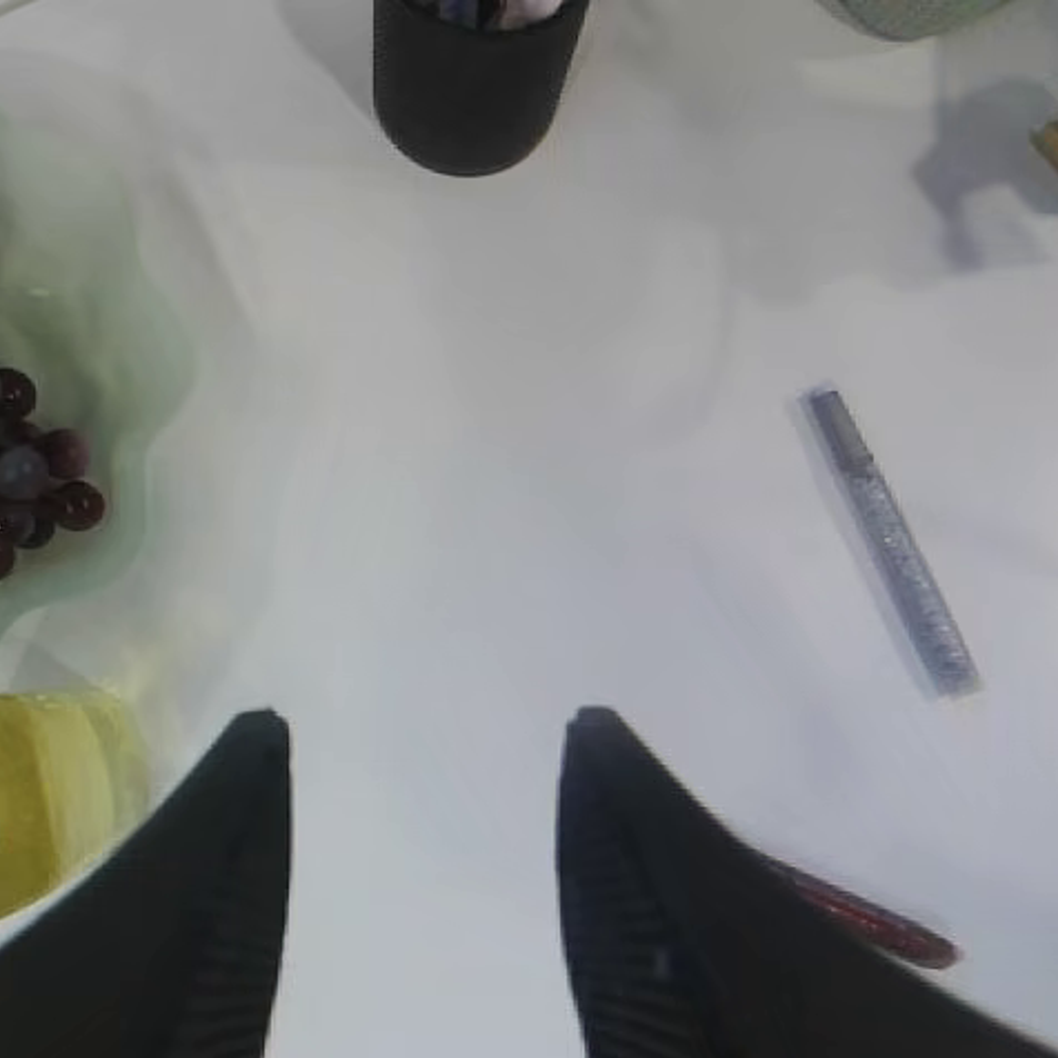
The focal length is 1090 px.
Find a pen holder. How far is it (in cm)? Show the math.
Pixel: (465, 98)
Edges: (374, 87), (561, 87)
Size in pixels = 561 - 374 = 187 px
Actual size ≈ 7.6 cm
Distance = focal length · actual size / size in pixels = 1090 · 7.6 / 187 = 44.3 cm
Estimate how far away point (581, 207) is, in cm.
46.9
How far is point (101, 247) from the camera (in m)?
0.423
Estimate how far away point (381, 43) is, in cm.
41.9
